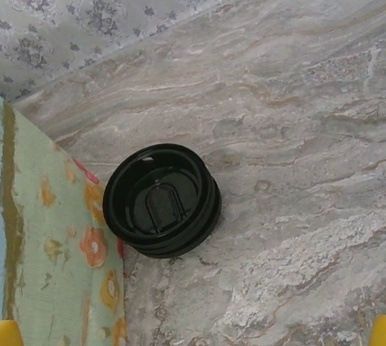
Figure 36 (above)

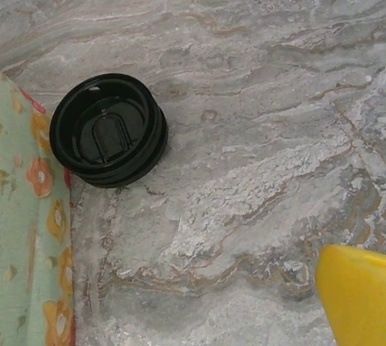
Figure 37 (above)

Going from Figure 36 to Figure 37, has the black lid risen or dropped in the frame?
risen
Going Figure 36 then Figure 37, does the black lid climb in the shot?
yes
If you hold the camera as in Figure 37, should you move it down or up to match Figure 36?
up
